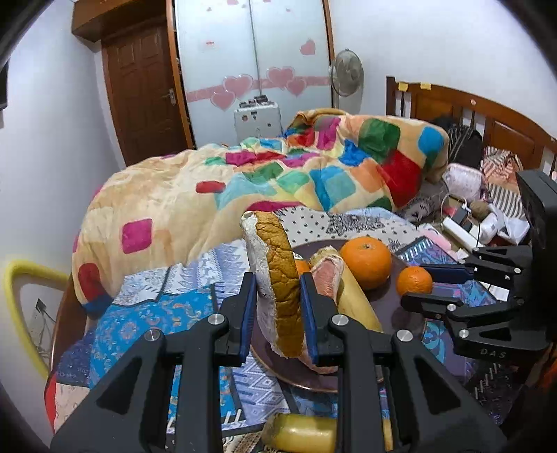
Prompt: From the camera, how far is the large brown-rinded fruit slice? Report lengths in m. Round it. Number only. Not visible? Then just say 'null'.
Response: 0.11

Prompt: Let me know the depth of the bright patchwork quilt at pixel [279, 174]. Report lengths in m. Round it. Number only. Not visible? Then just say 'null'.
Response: 0.60

